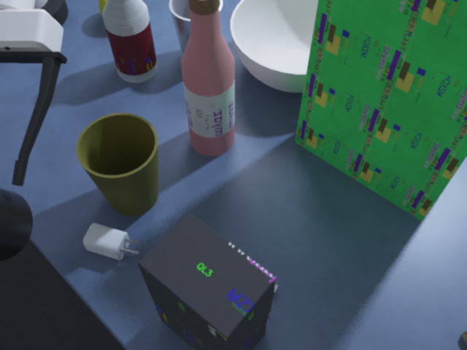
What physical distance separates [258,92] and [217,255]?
0.36m

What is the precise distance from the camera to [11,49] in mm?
470

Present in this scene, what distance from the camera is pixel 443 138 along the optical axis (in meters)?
0.48

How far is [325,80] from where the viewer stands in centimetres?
54.0

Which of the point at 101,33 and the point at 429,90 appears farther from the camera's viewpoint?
the point at 101,33

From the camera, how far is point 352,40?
477 millimetres

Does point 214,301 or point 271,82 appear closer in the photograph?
point 214,301

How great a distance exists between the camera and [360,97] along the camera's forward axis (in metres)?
0.52

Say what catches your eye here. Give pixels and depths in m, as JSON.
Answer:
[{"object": "cup", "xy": [122, 154], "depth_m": 0.596}, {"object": "plug", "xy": [109, 241], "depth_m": 0.549}]

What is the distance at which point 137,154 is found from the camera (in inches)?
23.48

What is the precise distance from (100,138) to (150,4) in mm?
353

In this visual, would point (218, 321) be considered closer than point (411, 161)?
Yes

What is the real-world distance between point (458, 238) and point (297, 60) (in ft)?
1.11

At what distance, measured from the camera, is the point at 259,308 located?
406 mm

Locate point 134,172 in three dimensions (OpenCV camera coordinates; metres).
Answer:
(-0.102, -0.003, 0.506)

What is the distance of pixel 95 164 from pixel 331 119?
279 mm

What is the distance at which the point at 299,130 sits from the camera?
2.082 feet

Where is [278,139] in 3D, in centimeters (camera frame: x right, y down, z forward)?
(6.0, -4.8, 66.2)
